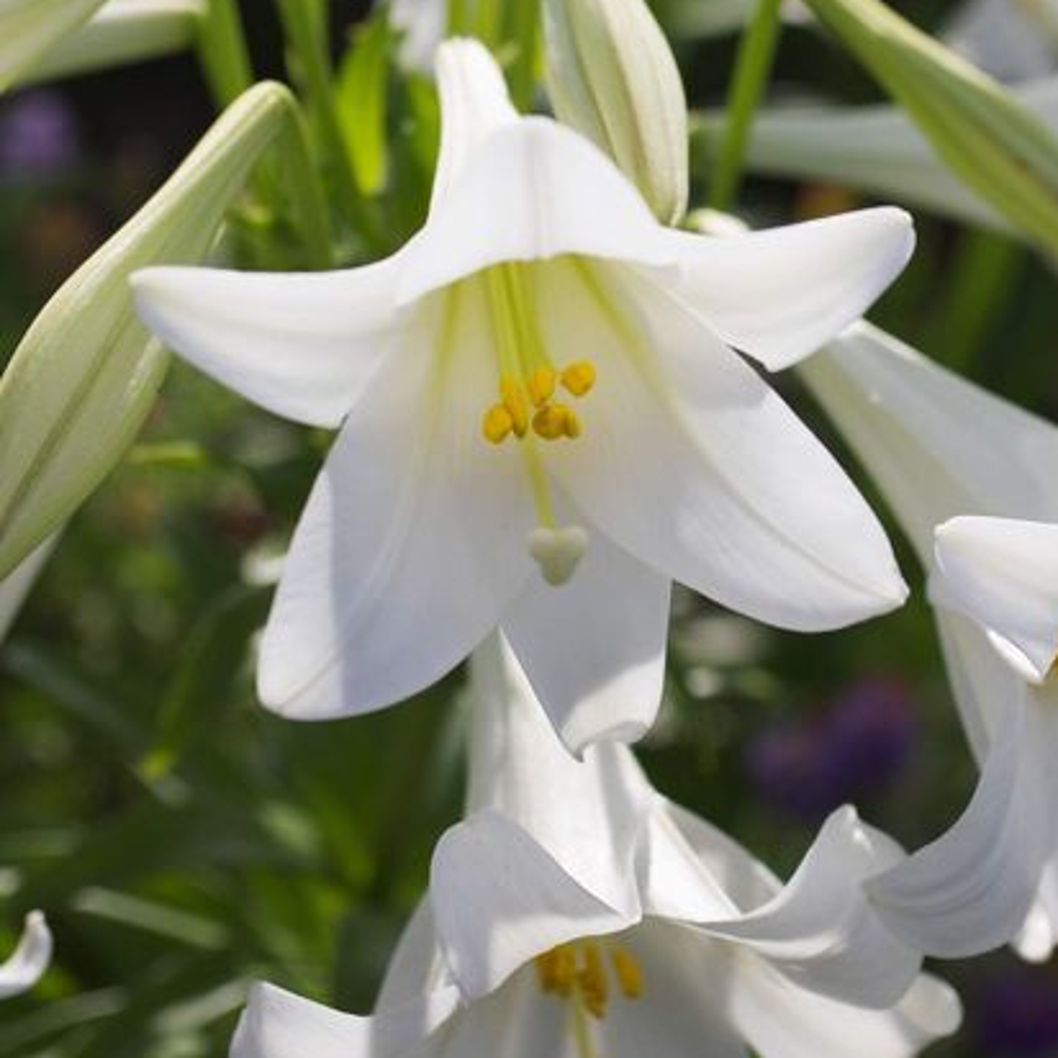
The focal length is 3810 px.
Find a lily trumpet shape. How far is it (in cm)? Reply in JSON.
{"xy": [543, 424], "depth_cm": 59.3}
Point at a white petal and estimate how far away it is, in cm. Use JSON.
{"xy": [401, 532], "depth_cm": 57.3}
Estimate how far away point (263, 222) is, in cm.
65.4
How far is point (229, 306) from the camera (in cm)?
53.7
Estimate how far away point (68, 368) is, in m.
0.559
